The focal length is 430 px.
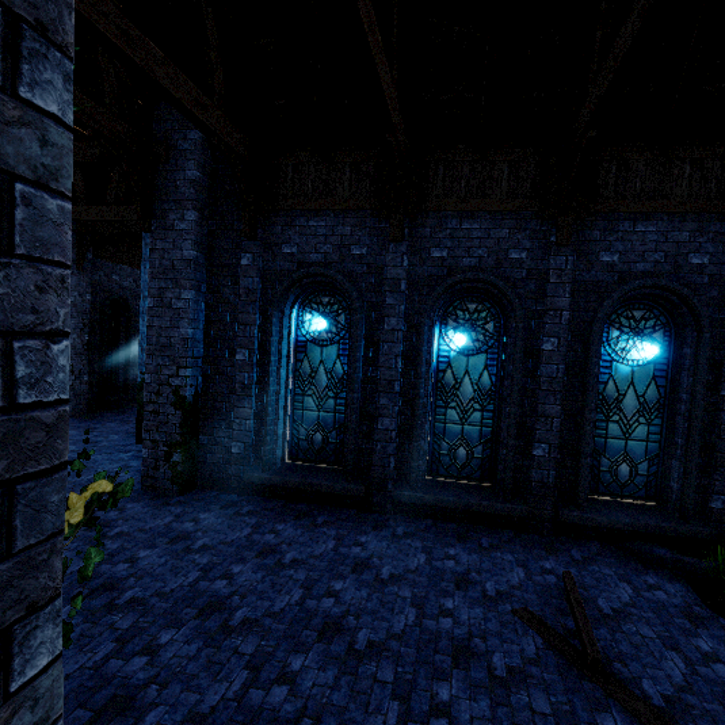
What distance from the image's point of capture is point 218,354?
9.26m

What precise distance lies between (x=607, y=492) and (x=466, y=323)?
13.7 feet

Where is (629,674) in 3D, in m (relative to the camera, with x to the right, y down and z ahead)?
(2.84, 3.31, 4.41)

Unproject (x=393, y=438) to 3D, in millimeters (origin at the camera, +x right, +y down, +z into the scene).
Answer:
(622, 1476, 8388)

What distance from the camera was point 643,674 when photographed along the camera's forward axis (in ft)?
14.5

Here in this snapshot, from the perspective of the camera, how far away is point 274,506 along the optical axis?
867 cm

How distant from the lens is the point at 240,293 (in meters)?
9.04

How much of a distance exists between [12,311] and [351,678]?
4571 mm

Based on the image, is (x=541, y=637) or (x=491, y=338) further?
(x=491, y=338)

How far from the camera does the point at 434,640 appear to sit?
4860mm

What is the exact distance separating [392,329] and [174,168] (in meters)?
5.36

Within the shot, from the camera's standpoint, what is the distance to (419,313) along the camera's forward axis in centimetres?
828

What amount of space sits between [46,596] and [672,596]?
7541 millimetres

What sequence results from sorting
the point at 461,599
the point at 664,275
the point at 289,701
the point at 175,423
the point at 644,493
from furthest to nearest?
the point at 175,423, the point at 644,493, the point at 664,275, the point at 461,599, the point at 289,701

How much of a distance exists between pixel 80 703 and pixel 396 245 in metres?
7.50

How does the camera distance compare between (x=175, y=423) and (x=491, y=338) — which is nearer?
(x=491, y=338)

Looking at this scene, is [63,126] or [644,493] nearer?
[63,126]

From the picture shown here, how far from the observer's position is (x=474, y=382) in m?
8.46

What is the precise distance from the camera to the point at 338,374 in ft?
29.8

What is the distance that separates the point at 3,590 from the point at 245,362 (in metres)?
8.02

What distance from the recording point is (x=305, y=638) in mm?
4825

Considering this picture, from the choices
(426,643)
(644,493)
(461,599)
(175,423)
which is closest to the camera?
(426,643)

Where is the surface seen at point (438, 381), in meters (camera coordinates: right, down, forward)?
(1.54, 0.38, 8.62)
